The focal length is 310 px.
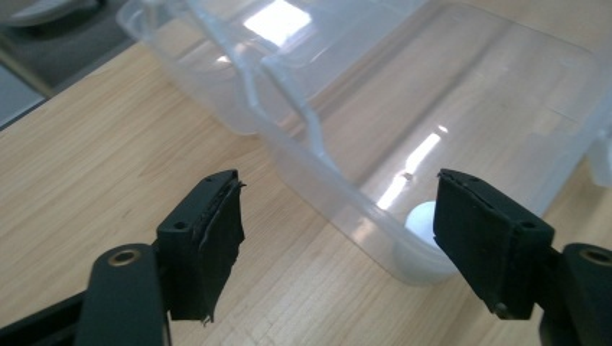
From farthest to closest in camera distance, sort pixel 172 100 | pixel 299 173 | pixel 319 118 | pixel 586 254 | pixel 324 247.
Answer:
pixel 172 100 > pixel 319 118 > pixel 299 173 > pixel 324 247 > pixel 586 254

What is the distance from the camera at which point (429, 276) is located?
0.228 metres

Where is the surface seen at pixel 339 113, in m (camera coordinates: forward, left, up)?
(0.310, -0.033, 0.059)

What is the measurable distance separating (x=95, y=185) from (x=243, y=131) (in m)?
0.151

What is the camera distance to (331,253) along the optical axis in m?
0.245

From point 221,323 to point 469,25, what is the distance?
0.396 m

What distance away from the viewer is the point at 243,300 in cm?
23.4

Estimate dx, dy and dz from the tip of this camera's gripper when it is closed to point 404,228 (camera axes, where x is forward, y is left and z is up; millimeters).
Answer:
(38, -38, -19)

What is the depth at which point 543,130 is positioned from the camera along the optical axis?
276mm

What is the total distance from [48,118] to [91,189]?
0.420ft

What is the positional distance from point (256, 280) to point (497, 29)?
36.7 centimetres

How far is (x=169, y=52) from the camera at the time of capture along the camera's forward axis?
38.1cm

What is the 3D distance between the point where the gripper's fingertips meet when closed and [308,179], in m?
0.165

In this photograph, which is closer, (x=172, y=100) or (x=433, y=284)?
(x=433, y=284)

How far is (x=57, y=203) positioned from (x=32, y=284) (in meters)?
0.074

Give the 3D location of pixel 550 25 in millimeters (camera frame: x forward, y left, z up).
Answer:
(341, -268, 163)

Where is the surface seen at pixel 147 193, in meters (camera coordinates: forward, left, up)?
(0.290, 0.147, -0.019)

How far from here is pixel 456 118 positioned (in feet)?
0.956

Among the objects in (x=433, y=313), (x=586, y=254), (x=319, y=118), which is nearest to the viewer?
(x=586, y=254)

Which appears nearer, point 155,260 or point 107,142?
point 155,260

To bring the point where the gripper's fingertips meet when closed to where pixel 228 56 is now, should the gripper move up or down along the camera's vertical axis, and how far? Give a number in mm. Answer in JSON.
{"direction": "up", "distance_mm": 80}

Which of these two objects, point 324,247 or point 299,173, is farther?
point 299,173

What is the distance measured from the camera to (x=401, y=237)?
0.151 metres

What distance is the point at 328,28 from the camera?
1.244 feet

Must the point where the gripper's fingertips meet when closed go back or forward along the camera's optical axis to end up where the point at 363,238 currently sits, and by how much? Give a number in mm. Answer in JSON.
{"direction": "forward", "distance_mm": 134}

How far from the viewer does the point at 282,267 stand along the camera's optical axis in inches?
9.58
